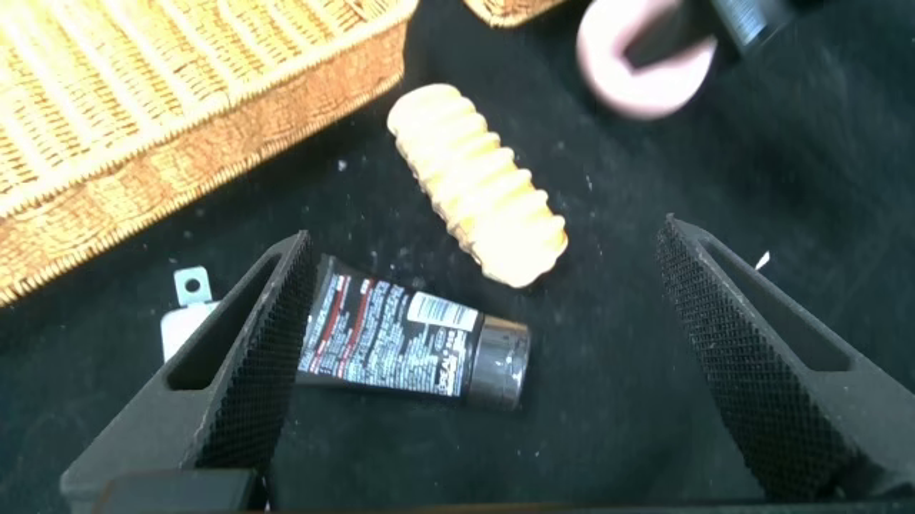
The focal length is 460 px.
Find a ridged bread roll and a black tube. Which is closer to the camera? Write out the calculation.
Ridged bread roll: at (503, 223), depth ≈ 27.6 cm
Black tube: at (395, 337), depth ≈ 24.6 cm
Compare the depths: 24.6 < 27.6
Closer to the camera: black tube
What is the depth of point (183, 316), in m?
0.24
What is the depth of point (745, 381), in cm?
8.9
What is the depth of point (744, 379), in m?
0.09
